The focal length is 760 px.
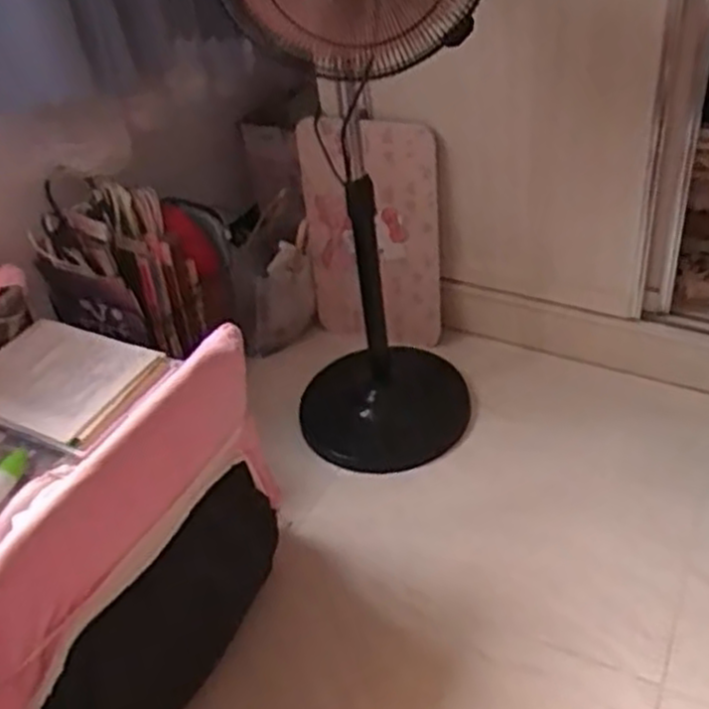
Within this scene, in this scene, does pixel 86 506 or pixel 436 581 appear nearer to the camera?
pixel 86 506

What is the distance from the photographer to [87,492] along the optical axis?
77.2cm

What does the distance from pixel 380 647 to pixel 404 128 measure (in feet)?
2.951

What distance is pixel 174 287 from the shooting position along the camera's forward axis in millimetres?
1473

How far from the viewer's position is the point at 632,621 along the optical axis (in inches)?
42.90

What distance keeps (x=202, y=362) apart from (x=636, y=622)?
724 mm

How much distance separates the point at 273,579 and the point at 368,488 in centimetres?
23.0

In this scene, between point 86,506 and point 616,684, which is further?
point 616,684

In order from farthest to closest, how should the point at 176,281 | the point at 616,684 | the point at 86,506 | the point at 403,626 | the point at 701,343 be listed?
the point at 176,281
the point at 701,343
the point at 403,626
the point at 616,684
the point at 86,506

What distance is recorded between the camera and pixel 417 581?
117.5 centimetres

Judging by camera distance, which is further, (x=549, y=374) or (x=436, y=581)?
(x=549, y=374)

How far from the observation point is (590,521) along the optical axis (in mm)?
1221

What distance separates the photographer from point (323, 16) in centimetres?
105.2

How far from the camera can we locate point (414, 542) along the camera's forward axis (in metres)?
1.232

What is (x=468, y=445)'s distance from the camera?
1383 millimetres

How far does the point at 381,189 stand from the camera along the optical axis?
1527 millimetres

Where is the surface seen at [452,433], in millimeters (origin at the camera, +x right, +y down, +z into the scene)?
(184, 143, 1391)

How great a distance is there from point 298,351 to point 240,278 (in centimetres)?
20.5

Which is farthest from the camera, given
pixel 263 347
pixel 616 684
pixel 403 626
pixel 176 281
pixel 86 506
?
pixel 263 347

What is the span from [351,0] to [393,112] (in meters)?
0.457

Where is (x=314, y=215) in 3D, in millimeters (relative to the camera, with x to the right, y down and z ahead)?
(-78, -290, 1577)

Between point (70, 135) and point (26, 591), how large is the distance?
89.5cm

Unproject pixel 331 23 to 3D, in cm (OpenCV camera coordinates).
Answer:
(-3.1, -47.1, 106.1)
